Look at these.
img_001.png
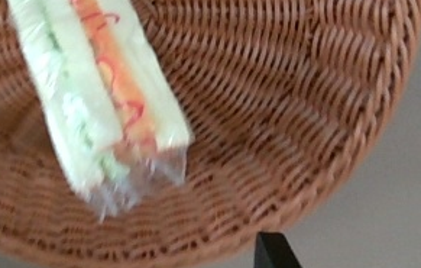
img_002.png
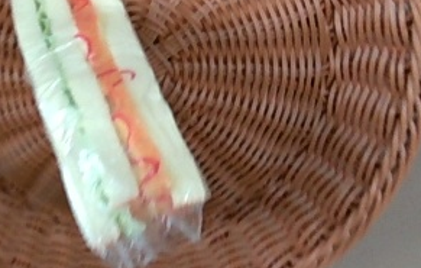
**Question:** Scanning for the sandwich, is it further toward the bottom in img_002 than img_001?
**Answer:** Yes

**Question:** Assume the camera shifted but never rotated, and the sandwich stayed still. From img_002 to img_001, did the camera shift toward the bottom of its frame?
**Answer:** Yes

